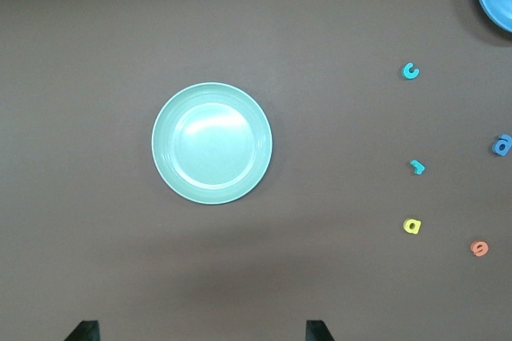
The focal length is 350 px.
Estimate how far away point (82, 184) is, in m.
0.607
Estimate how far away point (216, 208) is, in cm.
60.8
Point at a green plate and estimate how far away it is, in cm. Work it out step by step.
Location: (212, 143)
Edges: (211, 82), (211, 204)
Span in pixels = 204 - 82 = 122 px
Actual span ~ 19.7 cm
Depth = focal length * actual span / span in pixels = 350 * 19.7 / 122 = 56.5 cm
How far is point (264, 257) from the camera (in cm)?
61.7
